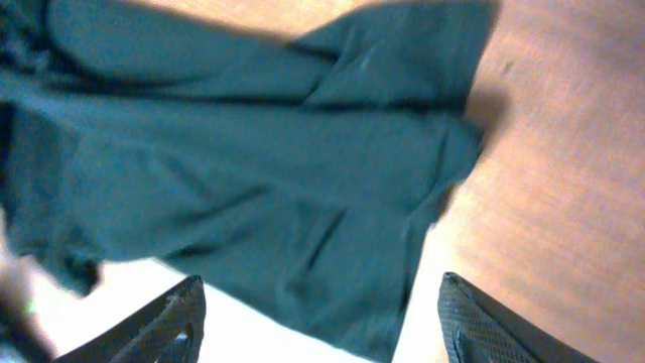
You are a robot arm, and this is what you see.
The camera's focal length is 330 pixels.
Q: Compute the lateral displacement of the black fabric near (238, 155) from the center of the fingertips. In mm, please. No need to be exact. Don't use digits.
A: Seventy-two millimetres to the left
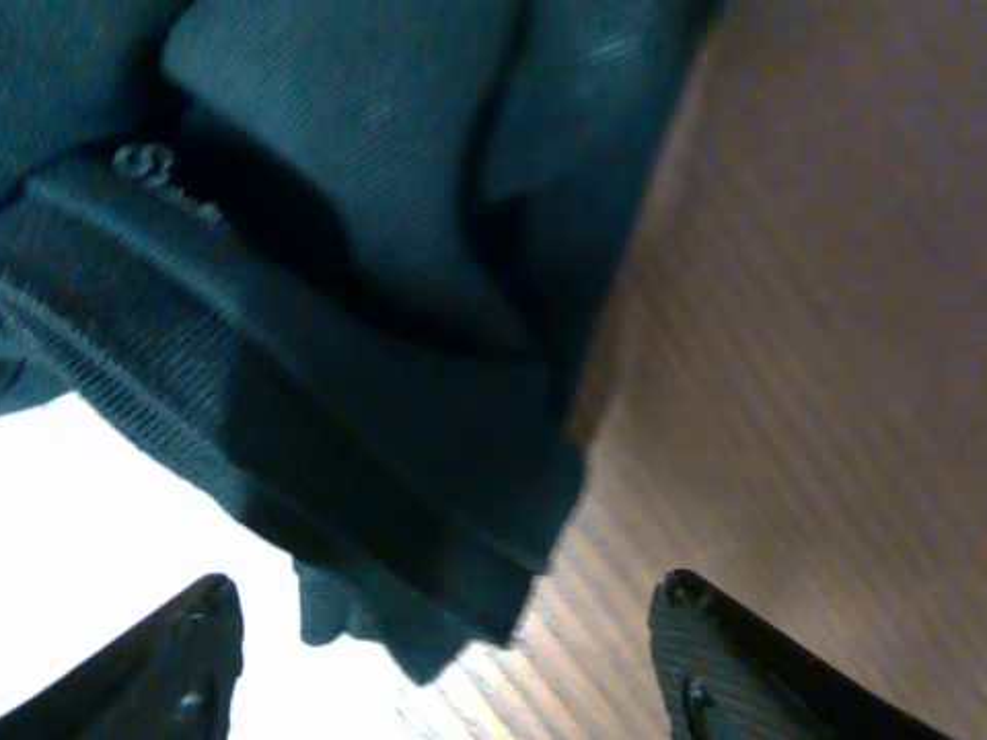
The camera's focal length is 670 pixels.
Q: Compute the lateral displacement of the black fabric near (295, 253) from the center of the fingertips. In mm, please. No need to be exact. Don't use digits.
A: Twenty-one millimetres to the left
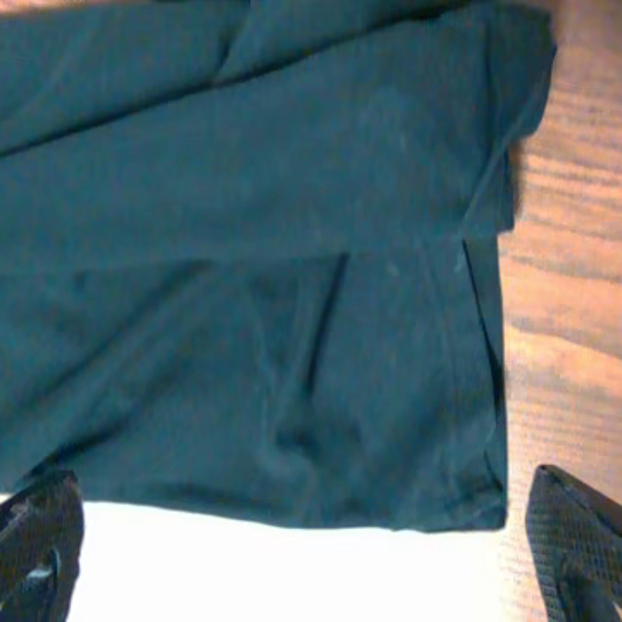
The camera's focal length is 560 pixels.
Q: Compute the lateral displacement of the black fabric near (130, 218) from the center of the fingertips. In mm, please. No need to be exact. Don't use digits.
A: Seventy-nine millimetres to the left
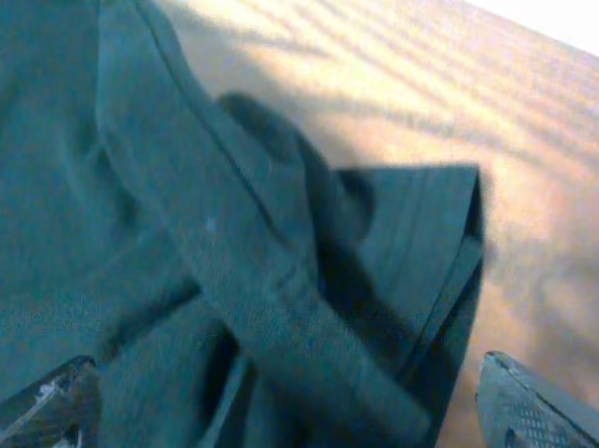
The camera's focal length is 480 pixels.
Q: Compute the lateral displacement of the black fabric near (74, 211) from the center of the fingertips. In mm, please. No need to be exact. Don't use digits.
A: Seventy-seven millimetres to the left
